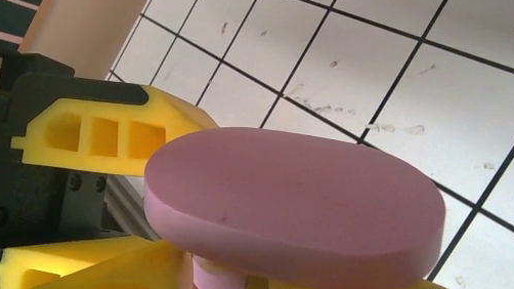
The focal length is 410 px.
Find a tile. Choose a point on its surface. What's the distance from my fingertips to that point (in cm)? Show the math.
Where the fingertips would meet: at (231, 255), depth ≈ 9.3 cm
Tile: at (459, 112), depth ≈ 30.9 cm
Ahead = object depth - fingertip depth = 30.9 - 9.3 = 21.6 cm
Right of the fingertips ≈ 18.0 cm
Down from the fingertips ≈ -2.9 cm
Total distance = √(ahead² + right² + down²) = √(21.6² + 18.0² + (-2.9)²) = 28.3 cm
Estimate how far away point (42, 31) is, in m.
0.62
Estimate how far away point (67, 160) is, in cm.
11.1
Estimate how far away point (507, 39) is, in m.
0.30
